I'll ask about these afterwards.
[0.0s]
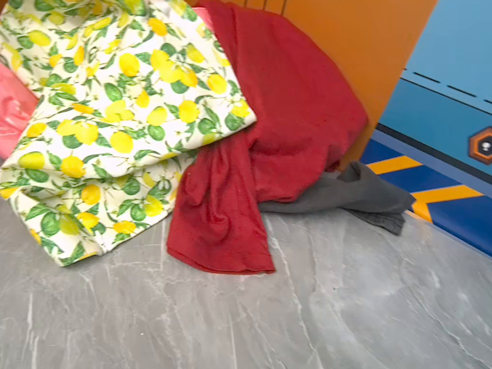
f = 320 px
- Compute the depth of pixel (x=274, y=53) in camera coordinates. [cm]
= 46.3
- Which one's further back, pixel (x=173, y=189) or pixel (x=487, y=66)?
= pixel (x=487, y=66)
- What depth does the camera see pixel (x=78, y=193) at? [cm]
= 32.9
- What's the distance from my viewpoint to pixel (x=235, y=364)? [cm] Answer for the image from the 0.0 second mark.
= 26.3
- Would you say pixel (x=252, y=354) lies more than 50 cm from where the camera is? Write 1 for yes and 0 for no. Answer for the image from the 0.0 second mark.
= 0
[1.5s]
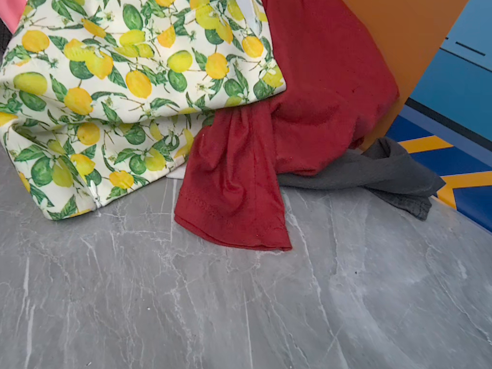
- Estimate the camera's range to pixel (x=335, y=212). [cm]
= 38.3
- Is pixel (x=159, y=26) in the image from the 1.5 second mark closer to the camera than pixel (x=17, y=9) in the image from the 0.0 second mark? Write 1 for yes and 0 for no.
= 1
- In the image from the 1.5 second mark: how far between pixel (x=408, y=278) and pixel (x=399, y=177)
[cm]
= 10.4
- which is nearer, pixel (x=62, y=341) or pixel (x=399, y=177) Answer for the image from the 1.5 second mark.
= pixel (x=62, y=341)
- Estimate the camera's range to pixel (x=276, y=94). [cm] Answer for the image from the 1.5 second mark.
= 35.0
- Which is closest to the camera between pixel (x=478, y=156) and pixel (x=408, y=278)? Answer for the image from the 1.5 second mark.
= pixel (x=408, y=278)
